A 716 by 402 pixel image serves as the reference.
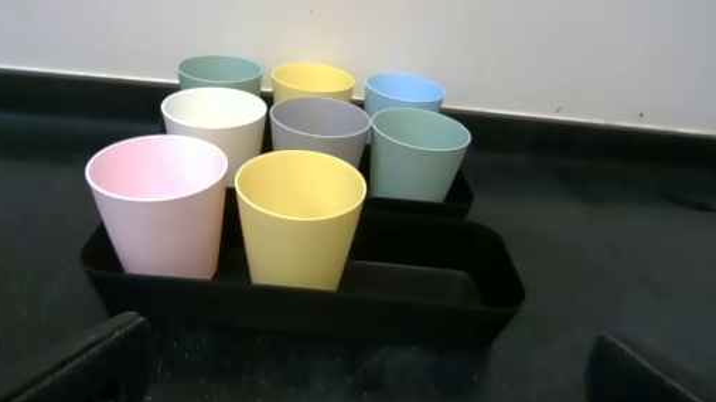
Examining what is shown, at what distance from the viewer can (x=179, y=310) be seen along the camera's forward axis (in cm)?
26.2

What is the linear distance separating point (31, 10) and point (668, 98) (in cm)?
66.8

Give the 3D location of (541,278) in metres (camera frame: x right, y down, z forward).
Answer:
(0.141, 0.060, 0.356)

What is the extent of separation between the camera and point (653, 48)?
1.633 ft

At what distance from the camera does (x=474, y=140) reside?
51.2cm

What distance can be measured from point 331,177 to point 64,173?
0.257 m

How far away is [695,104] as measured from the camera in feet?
1.763

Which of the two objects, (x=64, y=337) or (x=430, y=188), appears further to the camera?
(x=430, y=188)

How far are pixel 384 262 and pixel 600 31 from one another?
35.0 centimetres

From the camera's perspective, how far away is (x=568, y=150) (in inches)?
20.95

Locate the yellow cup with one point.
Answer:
(302, 215)

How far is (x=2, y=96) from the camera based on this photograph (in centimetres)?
45.4

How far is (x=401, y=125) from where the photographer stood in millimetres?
371

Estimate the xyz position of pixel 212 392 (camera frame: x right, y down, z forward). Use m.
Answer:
(-0.076, 0.100, 0.235)

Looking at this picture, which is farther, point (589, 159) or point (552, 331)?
point (589, 159)

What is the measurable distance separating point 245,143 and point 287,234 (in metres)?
0.117

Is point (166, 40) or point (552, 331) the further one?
point (166, 40)

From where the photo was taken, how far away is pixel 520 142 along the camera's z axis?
520 millimetres
